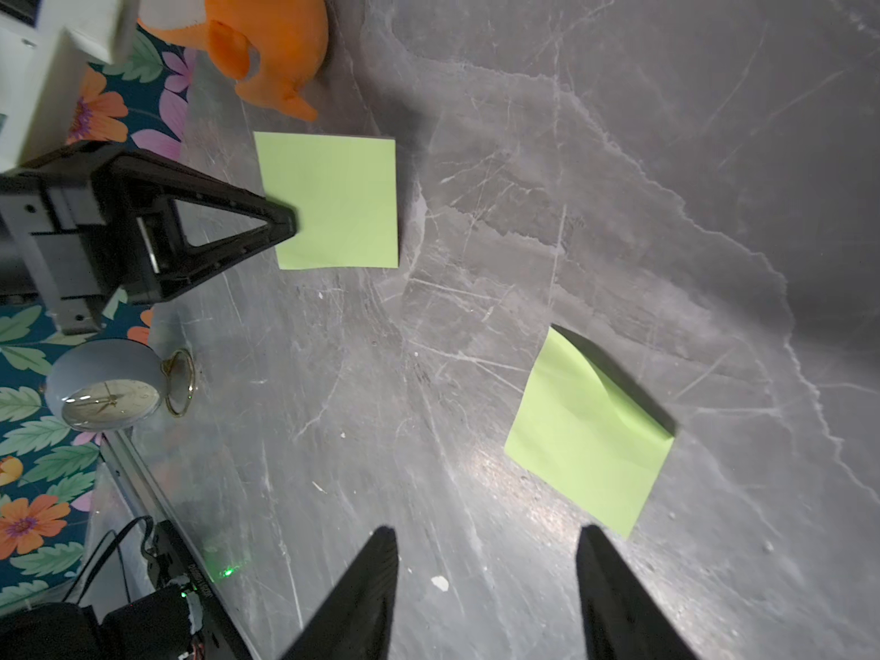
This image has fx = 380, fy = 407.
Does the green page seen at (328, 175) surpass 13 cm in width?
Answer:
nope
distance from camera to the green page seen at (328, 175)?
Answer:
~22.4 cm
